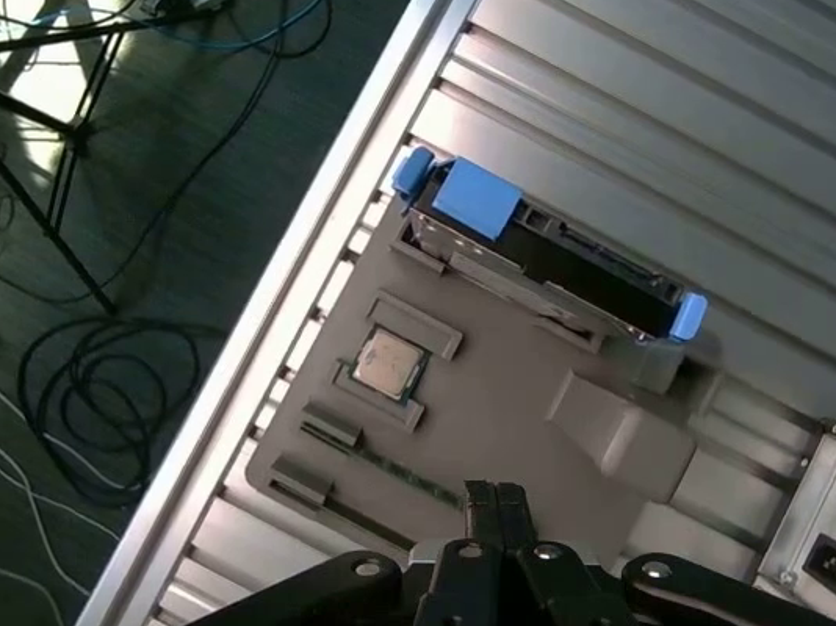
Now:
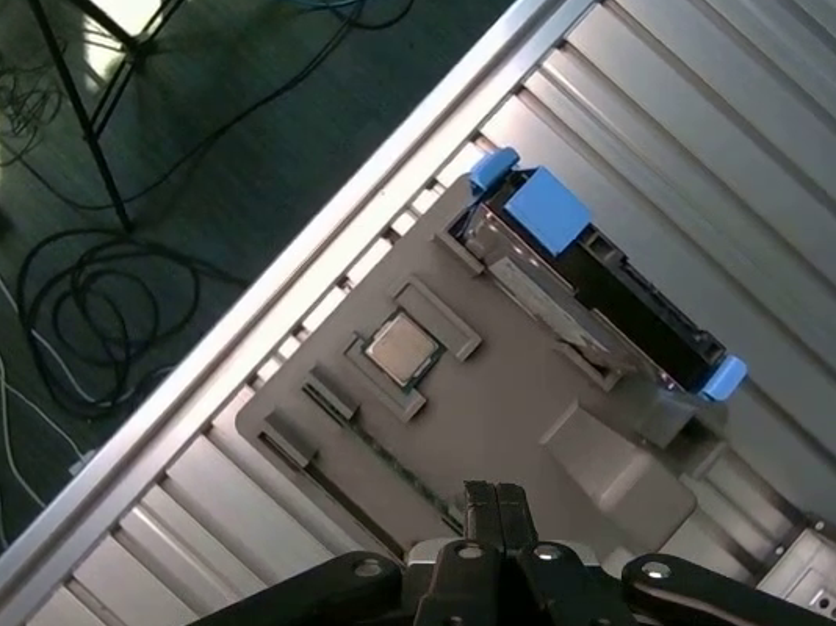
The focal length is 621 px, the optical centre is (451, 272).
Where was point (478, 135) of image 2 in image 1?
[409, 136]
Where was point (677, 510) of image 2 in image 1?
[679, 457]
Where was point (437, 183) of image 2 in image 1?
[382, 194]
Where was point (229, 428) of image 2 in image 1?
[241, 484]
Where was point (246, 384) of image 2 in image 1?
[247, 436]
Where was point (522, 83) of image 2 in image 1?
[439, 76]
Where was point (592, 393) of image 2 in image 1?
[584, 358]
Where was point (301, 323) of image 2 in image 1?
[285, 363]
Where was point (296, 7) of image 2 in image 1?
[219, 53]
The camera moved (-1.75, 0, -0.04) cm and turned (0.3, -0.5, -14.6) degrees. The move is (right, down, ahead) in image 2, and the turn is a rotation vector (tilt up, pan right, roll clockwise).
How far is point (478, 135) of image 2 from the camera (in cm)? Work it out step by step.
In image 1: (409, 136)
Lens distortion: small
Corrected for the turn = (409, 136) rotated by (-0.3, 0.5, 14.6) degrees = (450, 134)
Parallax in x = 450 − 478 = -28 px
Pixels from centre = 450 − 451 = -1 px
Depth = (focal length × move right − pixels from centre × move ahead) / parallax = (621 × (-1.75) − (-1) × (-0.04)) / (-28) = (-1086.75 − 0.04) / (-28) = -1086.79 / (-28) = 38.8 cm
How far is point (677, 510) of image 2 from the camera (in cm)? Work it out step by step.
In image 1: (679, 457)
Lens distortion: small
Corrected for the turn = (679, 457) rotated by (-0.3, 0.5, 14.6) degrees = (631, 514)
Parallax in x = 631 − 677 = -46 px
Pixels from centre = 631 − 451 = 180 px
Depth = (focal length × move right − pixels from centre × move ahead) / parallax = (621 × (-1.75) − 180 × (-0.04)) / (-46) = (-1086.75 − (-7.2)) / (-46) = -1079.55 / (-46) = 23.5 cm
